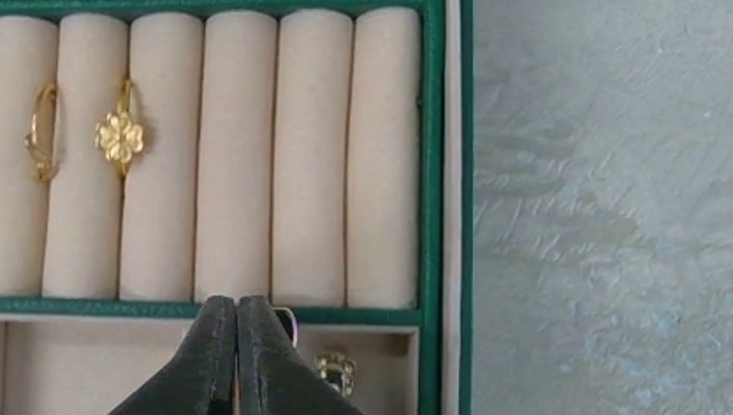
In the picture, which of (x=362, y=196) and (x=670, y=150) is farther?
(x=670, y=150)

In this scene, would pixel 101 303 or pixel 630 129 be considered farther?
pixel 630 129

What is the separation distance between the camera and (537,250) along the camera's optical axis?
21.5 cm

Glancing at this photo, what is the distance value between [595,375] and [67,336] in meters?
0.136

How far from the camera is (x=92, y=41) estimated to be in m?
0.161

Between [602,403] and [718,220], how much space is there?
5.7 centimetres

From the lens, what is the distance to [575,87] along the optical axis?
8.64 inches

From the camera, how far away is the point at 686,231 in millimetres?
216

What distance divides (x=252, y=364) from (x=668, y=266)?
0.480ft

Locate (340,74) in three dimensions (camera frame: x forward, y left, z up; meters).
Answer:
(0.162, 0.006, 0.028)

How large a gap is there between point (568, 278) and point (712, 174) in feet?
0.152

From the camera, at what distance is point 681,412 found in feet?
0.694

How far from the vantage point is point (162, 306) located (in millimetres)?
154

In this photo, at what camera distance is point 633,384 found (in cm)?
21.2

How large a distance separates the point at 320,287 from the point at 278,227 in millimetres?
15

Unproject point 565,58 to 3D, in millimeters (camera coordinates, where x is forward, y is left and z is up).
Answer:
(220, -53, 40)

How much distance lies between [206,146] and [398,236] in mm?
44

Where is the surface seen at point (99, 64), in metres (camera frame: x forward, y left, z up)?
(0.161, 0.058, 0.031)

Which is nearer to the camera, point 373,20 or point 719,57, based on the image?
point 373,20

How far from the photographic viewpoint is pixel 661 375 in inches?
8.36

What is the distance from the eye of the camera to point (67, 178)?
158 millimetres
